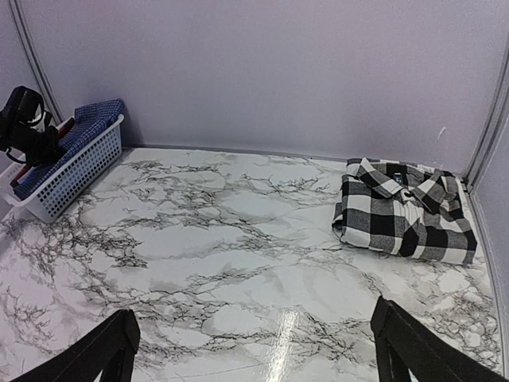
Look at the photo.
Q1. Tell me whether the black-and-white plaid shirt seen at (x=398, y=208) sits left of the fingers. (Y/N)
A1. N

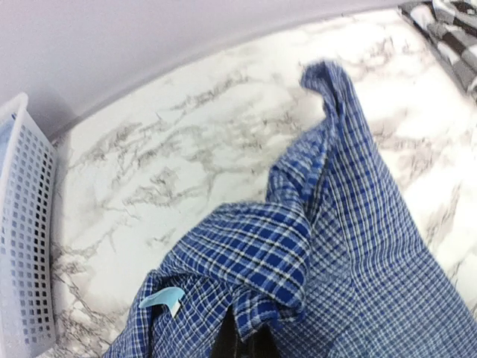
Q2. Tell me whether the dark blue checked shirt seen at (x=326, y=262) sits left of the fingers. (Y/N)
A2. N

